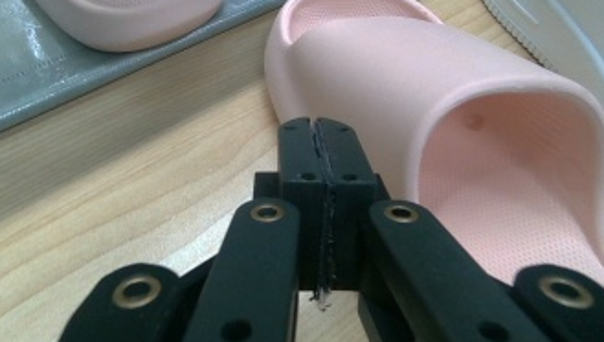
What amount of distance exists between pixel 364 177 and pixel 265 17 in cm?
18.8

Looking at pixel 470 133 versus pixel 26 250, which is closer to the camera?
pixel 26 250

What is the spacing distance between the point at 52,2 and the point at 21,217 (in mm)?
110

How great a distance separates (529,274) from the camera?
2.56 inches

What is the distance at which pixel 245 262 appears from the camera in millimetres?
64

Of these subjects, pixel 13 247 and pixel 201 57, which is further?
pixel 201 57

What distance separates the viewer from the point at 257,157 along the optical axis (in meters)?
0.19

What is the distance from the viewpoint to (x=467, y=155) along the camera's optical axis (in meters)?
0.18

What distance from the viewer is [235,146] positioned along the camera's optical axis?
7.60 inches

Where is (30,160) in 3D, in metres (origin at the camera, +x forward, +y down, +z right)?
(0.175, -0.005, -0.124)

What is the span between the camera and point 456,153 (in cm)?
18.3

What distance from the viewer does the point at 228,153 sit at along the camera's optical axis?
0.19 meters

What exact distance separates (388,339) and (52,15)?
0.22 m

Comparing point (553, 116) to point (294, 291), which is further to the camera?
point (553, 116)

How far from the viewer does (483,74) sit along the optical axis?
0.12 m

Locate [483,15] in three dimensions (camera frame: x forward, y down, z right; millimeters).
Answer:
(273, -106, 124)

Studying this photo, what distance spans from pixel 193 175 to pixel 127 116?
0.158ft

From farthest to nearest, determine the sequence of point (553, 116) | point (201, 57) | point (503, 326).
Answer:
point (201, 57), point (553, 116), point (503, 326)

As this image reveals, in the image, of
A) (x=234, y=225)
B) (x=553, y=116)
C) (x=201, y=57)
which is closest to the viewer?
(x=234, y=225)

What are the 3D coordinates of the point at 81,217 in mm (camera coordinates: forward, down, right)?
(165, 20, -93)

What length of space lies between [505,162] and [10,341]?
0.21 meters

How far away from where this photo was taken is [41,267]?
153 millimetres

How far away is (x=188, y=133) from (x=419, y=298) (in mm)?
158
